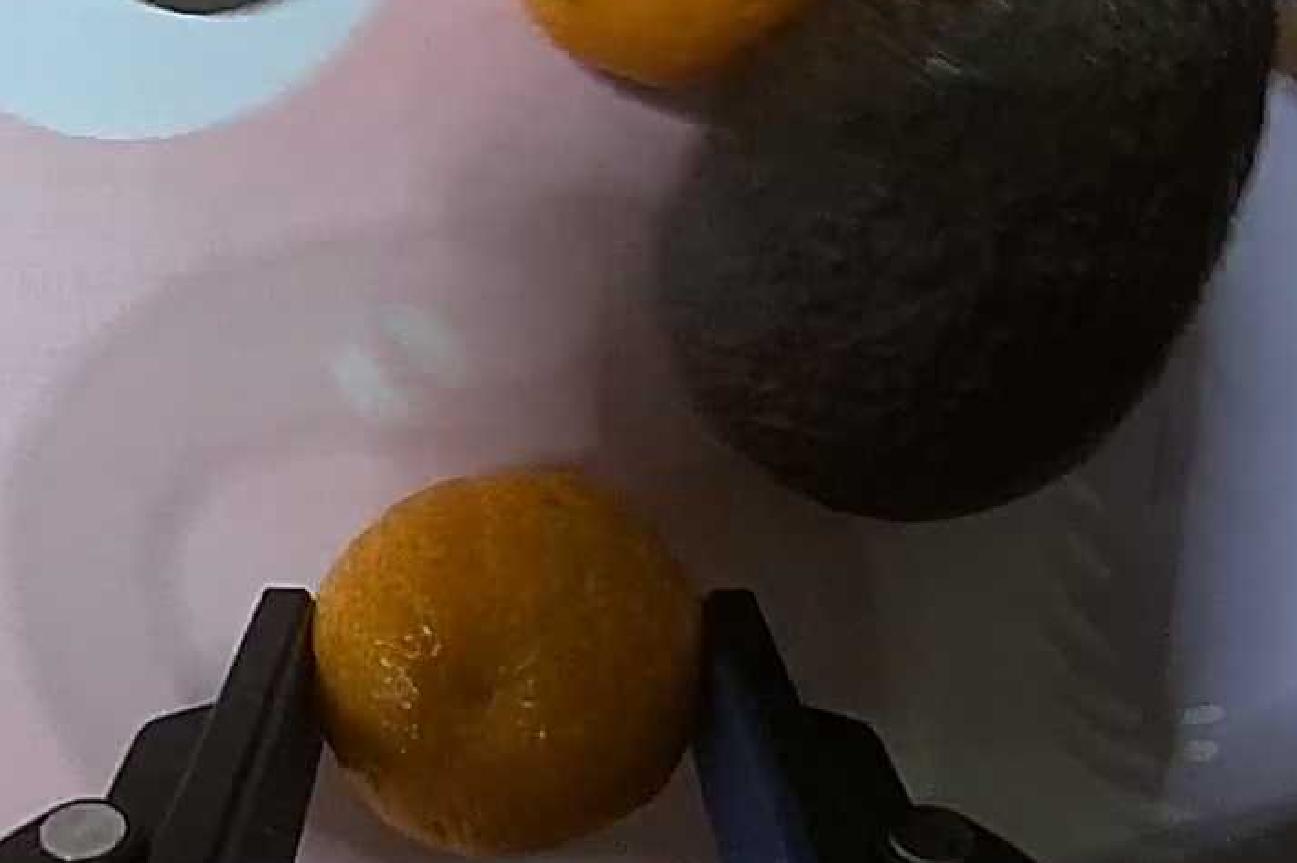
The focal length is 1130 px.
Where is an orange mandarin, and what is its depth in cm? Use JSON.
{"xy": [505, 657], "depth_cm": 9.3}
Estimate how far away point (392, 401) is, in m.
0.14
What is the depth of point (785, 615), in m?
0.15
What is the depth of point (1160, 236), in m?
0.09
